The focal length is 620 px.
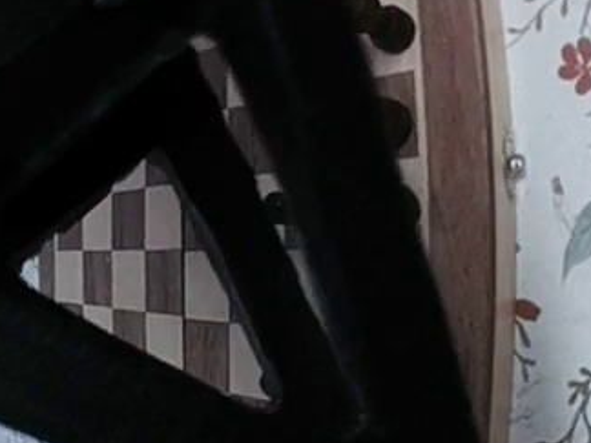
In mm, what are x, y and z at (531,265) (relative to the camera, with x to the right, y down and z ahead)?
(82, 15, 207)

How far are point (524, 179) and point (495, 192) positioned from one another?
0.022 meters

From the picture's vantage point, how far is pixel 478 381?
0.195 m

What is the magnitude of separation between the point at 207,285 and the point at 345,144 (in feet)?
0.724

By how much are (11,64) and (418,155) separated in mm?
179

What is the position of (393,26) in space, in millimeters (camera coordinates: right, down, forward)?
(35, -67, 207)

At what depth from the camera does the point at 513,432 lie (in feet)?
0.677

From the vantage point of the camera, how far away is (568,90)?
19.9cm

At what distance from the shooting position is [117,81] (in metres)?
0.057

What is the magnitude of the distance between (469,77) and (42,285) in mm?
284

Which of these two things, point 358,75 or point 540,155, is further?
point 540,155

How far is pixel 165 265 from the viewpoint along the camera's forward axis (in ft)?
0.944

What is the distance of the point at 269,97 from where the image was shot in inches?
2.19

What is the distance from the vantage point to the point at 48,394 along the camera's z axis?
4.3cm

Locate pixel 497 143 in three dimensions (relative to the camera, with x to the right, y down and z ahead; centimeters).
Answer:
(6.7, -2.6, 19.9)

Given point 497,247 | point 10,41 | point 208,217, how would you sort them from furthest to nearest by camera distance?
point 497,247 → point 208,217 → point 10,41

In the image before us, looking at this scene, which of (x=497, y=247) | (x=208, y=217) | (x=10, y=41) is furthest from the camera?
(x=497, y=247)

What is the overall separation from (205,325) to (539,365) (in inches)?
5.58

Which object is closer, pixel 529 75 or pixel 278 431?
pixel 278 431

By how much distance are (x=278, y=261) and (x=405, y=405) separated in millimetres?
45

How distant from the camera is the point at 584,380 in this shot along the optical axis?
19.2 cm

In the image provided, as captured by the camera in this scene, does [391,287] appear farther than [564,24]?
No

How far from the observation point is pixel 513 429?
0.206 m
